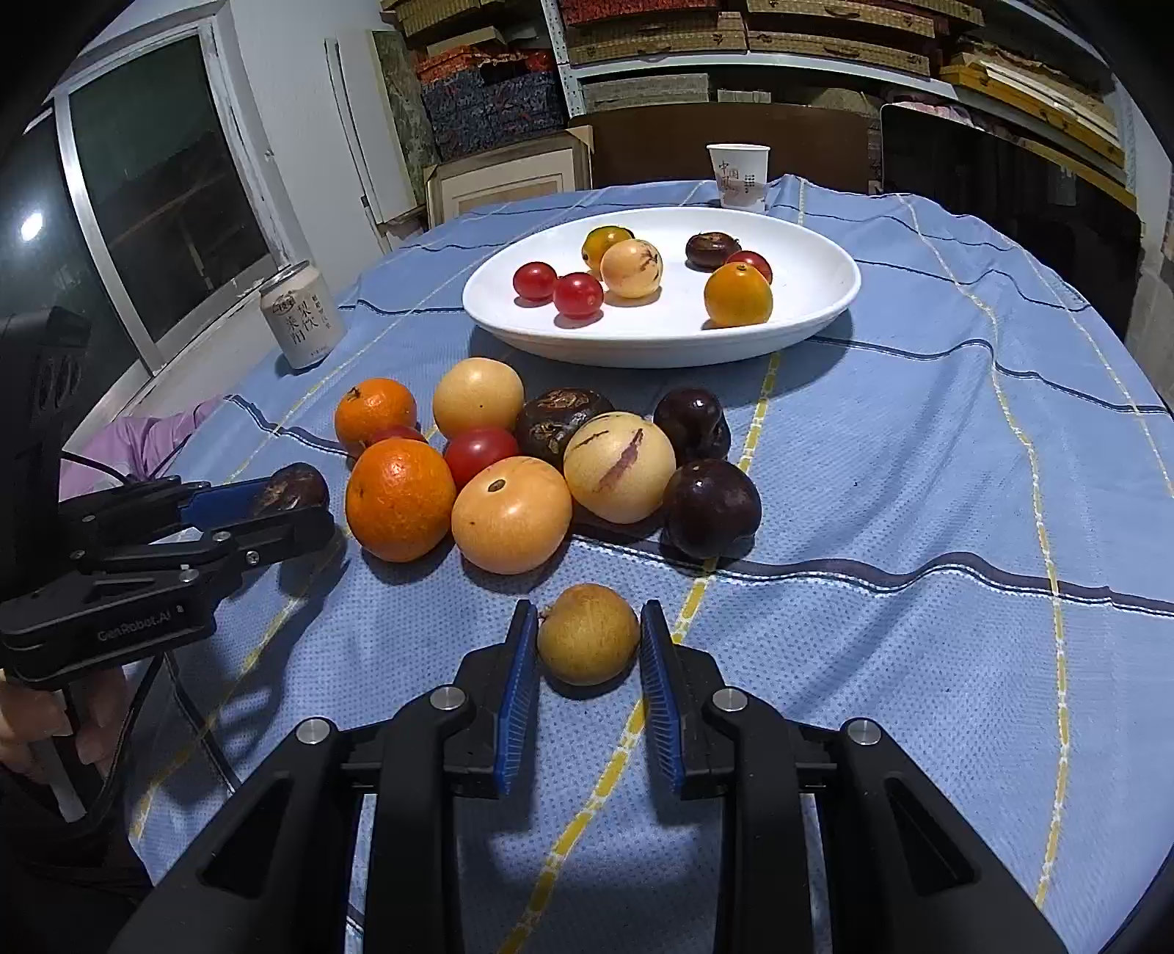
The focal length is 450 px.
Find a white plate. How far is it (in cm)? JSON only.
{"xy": [817, 276], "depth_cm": 24.9}
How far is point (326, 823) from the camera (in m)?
0.048
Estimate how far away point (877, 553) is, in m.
0.133
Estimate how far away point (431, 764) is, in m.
0.060
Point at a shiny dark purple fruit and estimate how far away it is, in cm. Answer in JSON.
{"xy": [711, 505], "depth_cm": 13.7}
